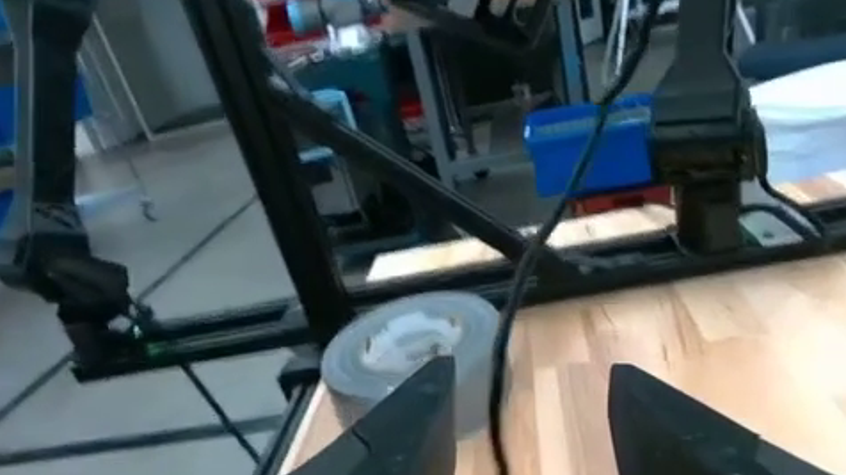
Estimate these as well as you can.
remaining stroke from fingertips to the wide grey tape roll: 13 in.
sideways move to the wide grey tape roll: Left 2 in.
